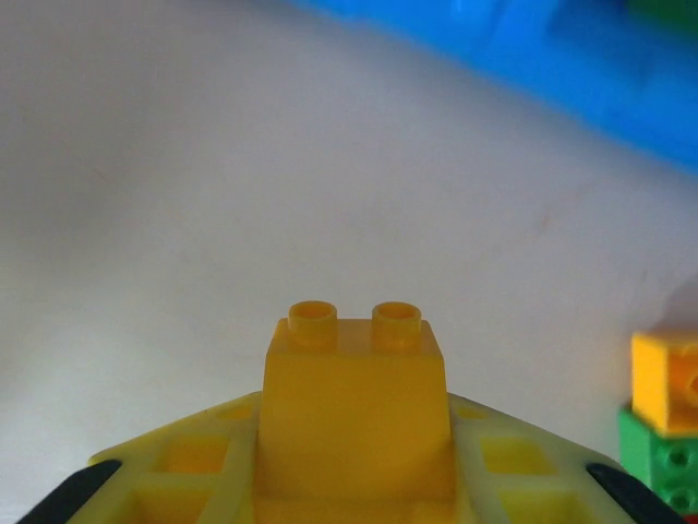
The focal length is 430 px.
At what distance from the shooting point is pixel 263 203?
0.573ft

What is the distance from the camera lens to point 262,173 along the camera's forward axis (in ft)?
0.570

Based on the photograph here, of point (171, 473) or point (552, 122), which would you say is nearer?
point (171, 473)

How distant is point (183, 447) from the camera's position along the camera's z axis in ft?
0.227

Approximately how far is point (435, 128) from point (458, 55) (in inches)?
1.45

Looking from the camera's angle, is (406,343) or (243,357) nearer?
(406,343)

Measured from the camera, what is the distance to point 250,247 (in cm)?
17.7

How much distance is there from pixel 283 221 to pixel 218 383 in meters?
0.075

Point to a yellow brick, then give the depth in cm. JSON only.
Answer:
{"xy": [354, 377], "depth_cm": 7.7}

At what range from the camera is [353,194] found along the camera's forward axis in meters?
0.172

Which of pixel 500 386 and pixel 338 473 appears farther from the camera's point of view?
pixel 500 386

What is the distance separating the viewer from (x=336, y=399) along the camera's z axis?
0.076 metres

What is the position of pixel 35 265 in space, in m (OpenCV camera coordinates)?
(-0.136, 0.002, 0.185)

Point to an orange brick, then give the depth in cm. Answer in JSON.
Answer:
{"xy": [665, 382], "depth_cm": 14.8}

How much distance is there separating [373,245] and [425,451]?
110 millimetres

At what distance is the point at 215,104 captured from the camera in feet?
0.566

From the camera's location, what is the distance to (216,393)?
0.184 m

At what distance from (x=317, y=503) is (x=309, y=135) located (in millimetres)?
134

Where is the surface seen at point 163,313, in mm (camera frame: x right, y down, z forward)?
(-78, 22, 182)
